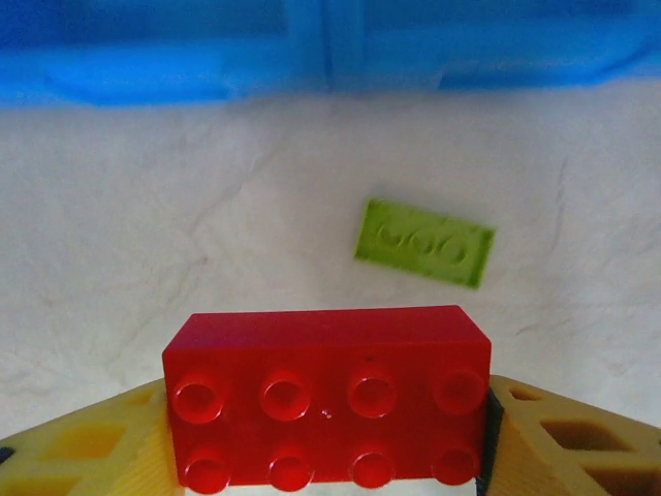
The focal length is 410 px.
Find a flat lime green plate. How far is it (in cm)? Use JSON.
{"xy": [423, 242], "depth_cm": 20.1}
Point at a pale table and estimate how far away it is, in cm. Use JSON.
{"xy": [155, 238], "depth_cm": 22.1}
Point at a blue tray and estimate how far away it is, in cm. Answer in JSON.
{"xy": [310, 62], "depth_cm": 15.0}
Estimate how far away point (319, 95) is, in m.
0.205
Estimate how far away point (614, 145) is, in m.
0.198
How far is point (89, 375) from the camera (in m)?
0.235
